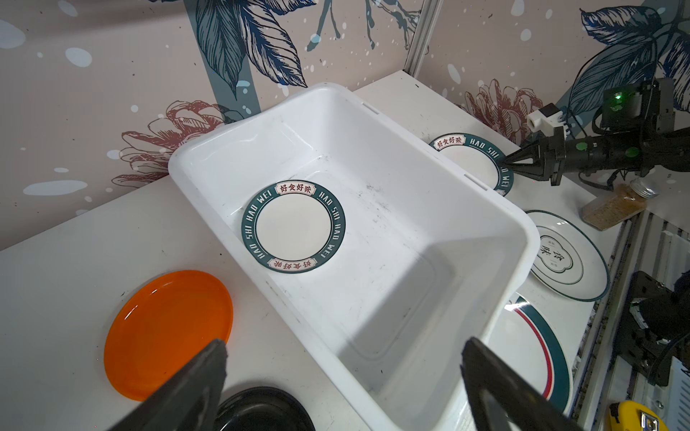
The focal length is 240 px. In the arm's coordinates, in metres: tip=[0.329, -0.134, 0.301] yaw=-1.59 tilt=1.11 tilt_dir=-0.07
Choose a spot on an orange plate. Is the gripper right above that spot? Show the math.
Orange plate: pixel (178, 313)
Spot straight below the gripper: (320, 389)
Offset right in the image ≈ -0.205 m
Offset up in the image ≈ 0.084 m
Image right, in the arm's axes = (cos(yaw), sin(yaw)) = (cos(-1.59), sin(-1.59)) = (-0.019, -1.000)
Image up, in the arm's axes = (-sin(yaw), cos(yaw)) = (1.000, -0.019)
Move = offset right × image right + offset up × image up = -0.205 × (-0.019, -1.000) + 0.084 × (1.000, -0.019) = (0.088, 0.203) m
Goal = tip + move = (0.329, -0.134) + (0.088, 0.203) = (0.417, 0.069) m
Distance to move = √(0.088² + 0.203²) = 0.221 m
Lined up (within 0.02 m)? 0.221 ≥ 0.02, so no
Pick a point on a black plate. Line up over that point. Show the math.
Black plate: pixel (262, 409)
Spot straight below the gripper: (320, 389)
Offset right in the image ≈ -0.070 m
Offset up in the image ≈ -0.018 m
Image right, in the arm's axes = (cos(yaw), sin(yaw)) = (cos(-1.59), sin(-1.59)) = (-0.019, -1.000)
Image up, in the arm's axes = (-sin(yaw), cos(yaw)) = (1.000, -0.019)
Move = offset right × image right + offset up × image up = -0.070 × (-0.019, -1.000) + (-0.018) × (1.000, -0.019) = (-0.017, 0.070) m
Goal = tip + move = (0.329, -0.134) + (-0.017, 0.070) = (0.312, -0.064) m
Distance to move = √((-0.017)² + 0.070²) = 0.072 m
Lined up to begin with (within 0.02 m)? 0.072 ≥ 0.02, so no
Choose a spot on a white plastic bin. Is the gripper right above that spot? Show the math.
White plastic bin: pixel (418, 282)
Spot straight below the gripper: (320, 389)
Offset right in the image ≈ 0.163 m
Offset up in the image ≈ 0.141 m
Image right, in the arm's axes = (cos(yaw), sin(yaw)) = (cos(-1.59), sin(-1.59)) = (-0.019, -1.000)
Image up, in the arm's axes = (-sin(yaw), cos(yaw)) = (1.000, -0.019)
Move = offset right × image right + offset up × image up = 0.163 × (-0.019, -1.000) + 0.141 × (1.000, -0.019) = (0.138, -0.166) m
Goal = tip + move = (0.329, -0.134) + (0.138, -0.166) = (0.467, -0.300) m
Distance to move = √(0.138² + (-0.166)²) = 0.216 m
Lined up (within 0.02 m)? 0.216 ≥ 0.02, so no
